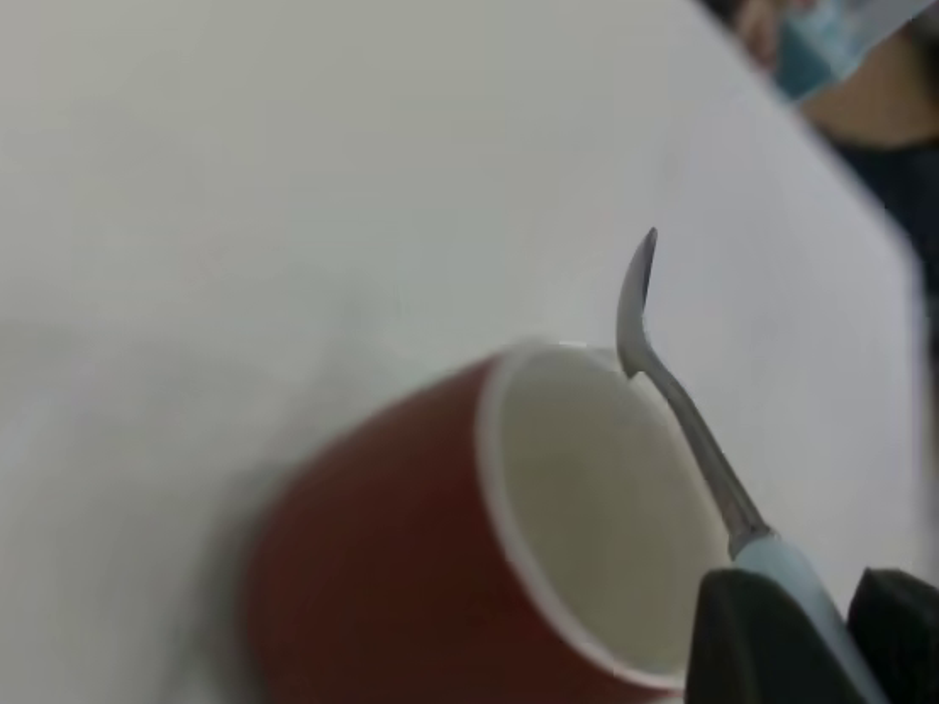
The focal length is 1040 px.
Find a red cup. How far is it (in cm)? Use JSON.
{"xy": [473, 581], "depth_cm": 19.7}
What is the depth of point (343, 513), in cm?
22.3
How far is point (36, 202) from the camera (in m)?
0.269
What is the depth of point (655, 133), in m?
0.543
